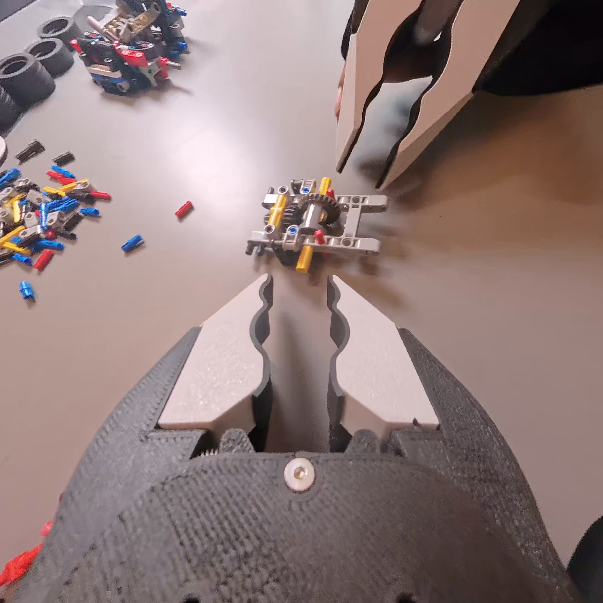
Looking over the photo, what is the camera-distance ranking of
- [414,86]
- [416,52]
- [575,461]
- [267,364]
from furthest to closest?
[414,86]
[416,52]
[575,461]
[267,364]

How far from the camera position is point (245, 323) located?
0.314 feet

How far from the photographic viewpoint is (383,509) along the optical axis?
0.045m

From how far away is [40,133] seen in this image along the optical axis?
0.242m

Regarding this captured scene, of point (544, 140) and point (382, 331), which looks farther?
point (544, 140)

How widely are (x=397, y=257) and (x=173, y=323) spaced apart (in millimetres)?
154

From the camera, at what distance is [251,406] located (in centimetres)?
6.9

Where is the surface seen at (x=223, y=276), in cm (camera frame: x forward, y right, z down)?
(17.4, -5.4, -1.7)

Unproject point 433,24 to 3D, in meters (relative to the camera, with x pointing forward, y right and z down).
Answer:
(0.154, 0.080, -0.169)

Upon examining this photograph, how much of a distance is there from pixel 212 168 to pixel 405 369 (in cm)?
21.5

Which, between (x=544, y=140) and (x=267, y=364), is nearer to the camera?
(x=267, y=364)

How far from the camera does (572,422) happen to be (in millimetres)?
129

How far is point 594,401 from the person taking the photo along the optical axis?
13.2 centimetres

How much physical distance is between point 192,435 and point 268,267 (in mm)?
127

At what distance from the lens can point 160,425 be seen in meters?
0.063

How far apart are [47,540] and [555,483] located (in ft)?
0.616

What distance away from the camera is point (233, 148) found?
0.714ft
